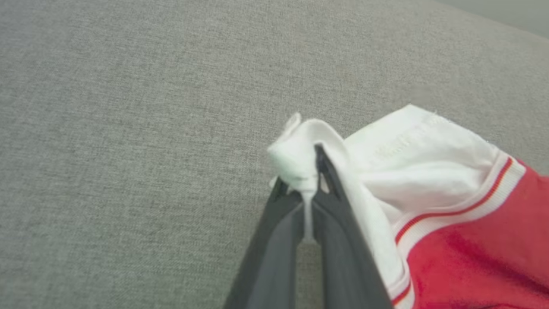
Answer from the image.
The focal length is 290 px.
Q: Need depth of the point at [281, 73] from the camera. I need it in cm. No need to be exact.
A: 20 cm or so.
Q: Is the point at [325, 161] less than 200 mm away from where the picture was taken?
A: yes
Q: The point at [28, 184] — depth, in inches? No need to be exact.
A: The depth is 5 in.
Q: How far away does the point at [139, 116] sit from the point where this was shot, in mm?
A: It's 165 mm away.
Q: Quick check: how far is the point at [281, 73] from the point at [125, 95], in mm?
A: Somewhere around 98 mm.
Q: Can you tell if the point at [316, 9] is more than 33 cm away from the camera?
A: no
